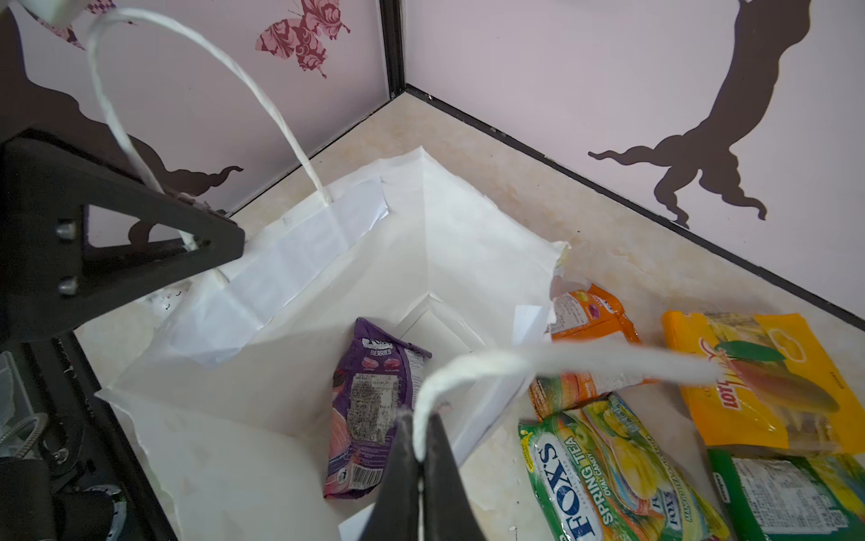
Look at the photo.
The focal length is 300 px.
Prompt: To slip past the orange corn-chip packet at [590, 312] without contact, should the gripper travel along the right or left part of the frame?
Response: left

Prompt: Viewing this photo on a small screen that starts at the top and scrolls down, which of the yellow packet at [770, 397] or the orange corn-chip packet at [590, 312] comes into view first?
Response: the orange corn-chip packet

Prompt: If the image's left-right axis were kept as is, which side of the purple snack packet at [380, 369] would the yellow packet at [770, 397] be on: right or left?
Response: right

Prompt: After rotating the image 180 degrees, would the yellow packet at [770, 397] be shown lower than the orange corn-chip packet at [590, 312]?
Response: no

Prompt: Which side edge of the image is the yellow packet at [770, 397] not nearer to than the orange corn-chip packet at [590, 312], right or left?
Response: left

